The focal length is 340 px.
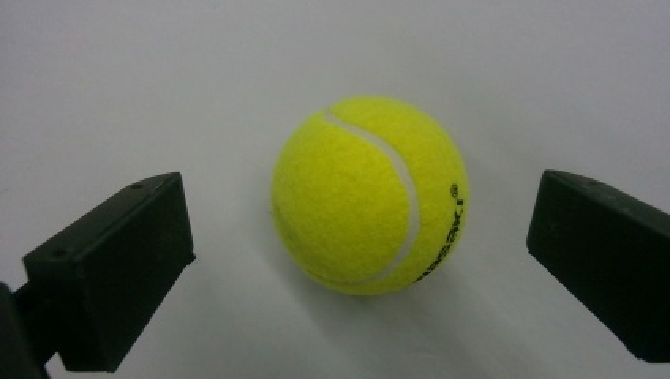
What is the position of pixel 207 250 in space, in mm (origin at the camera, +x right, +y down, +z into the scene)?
(-55, 27, 150)

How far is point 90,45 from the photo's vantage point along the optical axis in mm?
199

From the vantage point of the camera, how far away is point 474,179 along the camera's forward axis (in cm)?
15.9

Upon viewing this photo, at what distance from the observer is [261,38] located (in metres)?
0.196

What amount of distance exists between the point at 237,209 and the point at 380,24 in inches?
5.21

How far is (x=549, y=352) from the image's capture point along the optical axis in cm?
13.1

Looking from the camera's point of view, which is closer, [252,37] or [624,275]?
[624,275]

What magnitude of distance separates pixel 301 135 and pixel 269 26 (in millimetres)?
125

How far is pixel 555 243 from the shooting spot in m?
0.082

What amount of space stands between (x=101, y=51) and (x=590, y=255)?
24.4 centimetres

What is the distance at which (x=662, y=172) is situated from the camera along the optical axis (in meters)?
0.157

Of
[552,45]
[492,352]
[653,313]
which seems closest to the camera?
[653,313]

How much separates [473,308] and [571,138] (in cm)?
9.8

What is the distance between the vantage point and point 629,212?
0.066 m

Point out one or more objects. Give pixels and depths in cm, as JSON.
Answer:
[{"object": "yellow tennis ball", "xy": [372, 196], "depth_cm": 9.1}]

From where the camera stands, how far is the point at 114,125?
6.97 inches

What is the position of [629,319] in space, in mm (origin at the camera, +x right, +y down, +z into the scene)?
(57, 25, 66)

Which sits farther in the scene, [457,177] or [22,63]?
[22,63]
